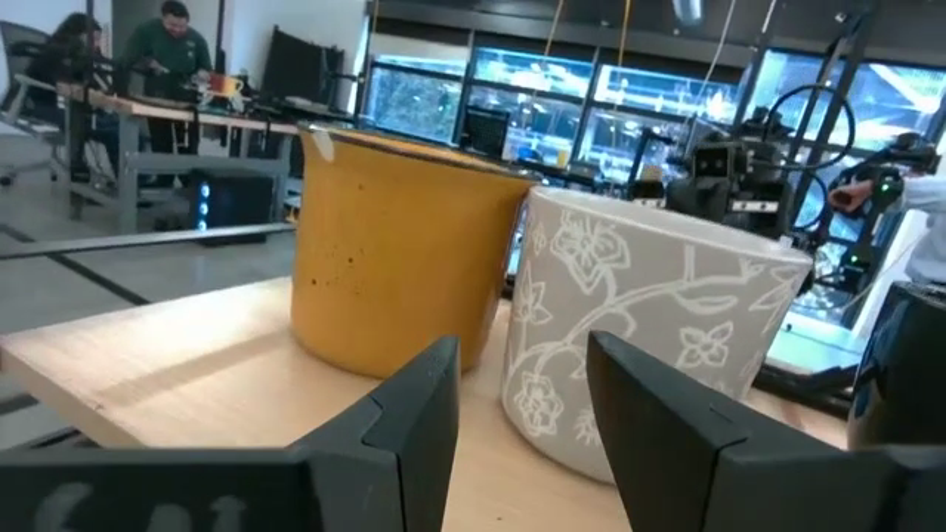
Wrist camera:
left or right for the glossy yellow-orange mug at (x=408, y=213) Left.
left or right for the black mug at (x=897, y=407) Right.
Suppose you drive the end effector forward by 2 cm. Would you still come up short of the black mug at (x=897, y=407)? Yep.
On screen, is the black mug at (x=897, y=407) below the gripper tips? Yep.
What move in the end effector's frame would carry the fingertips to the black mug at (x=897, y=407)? 5 in right, 2 in down, 2 in forward.
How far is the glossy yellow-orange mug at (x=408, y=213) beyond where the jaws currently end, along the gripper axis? ~3 in.
